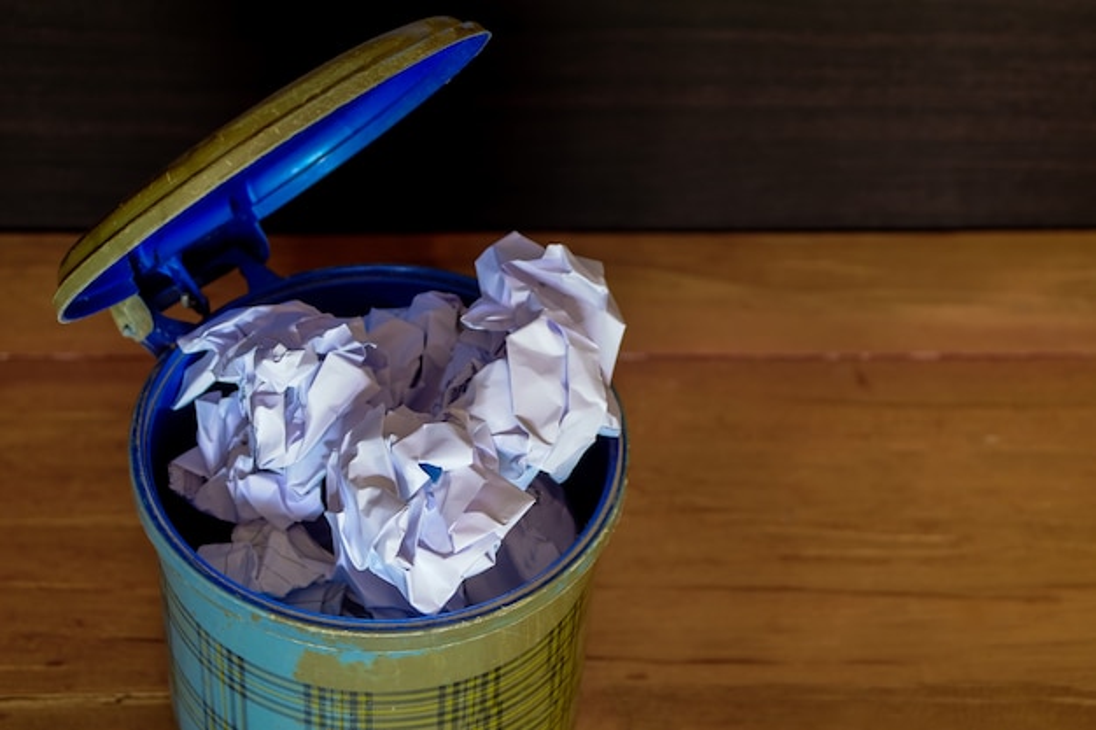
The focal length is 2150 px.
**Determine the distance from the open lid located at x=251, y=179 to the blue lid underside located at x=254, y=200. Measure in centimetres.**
1.4 centimeters.

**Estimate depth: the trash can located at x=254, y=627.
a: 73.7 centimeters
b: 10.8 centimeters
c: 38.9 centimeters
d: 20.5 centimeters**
a: 73.7 centimeters

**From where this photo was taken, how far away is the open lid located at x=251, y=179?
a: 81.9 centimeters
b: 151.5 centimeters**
a: 81.9 centimeters

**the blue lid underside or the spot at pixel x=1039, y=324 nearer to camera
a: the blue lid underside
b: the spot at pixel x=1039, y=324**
a: the blue lid underside

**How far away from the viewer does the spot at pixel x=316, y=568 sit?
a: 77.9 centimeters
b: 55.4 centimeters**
a: 77.9 centimeters

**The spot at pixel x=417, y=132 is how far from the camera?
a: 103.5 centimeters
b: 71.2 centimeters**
a: 103.5 centimeters

